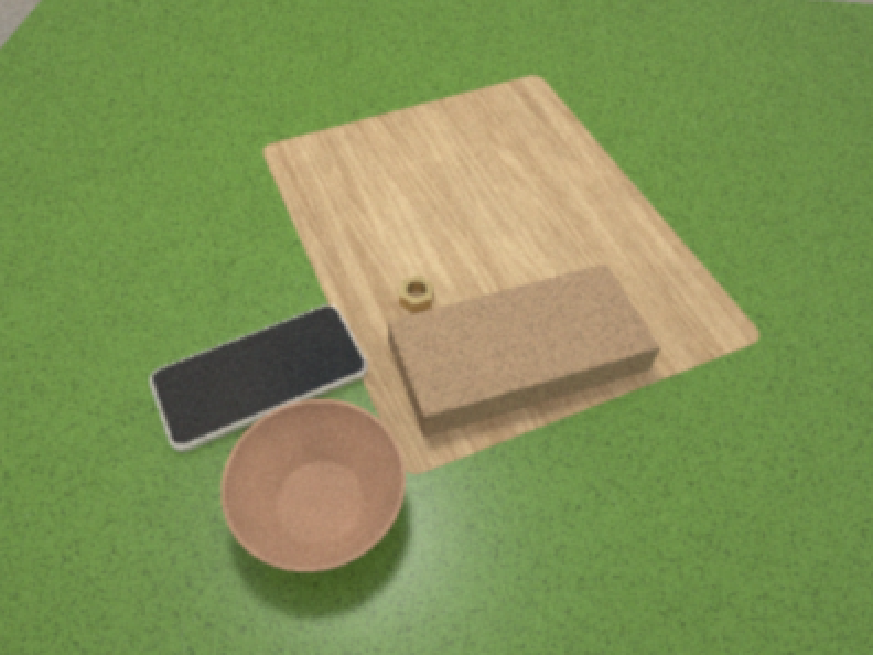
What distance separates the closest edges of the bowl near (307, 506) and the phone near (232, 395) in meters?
0.03 meters
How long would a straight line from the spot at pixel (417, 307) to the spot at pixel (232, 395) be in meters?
0.15 meters
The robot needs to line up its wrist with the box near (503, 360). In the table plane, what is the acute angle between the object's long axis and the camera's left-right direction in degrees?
19°
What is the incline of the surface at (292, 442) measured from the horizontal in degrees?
48°
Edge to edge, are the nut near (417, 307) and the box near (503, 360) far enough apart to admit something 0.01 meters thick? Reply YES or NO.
YES
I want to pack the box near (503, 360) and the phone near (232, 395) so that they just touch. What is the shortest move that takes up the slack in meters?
0.02 meters
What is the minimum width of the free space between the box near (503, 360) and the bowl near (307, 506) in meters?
0.03 meters
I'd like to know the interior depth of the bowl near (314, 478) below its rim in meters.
0.03 meters
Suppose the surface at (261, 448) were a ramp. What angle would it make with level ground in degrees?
55°
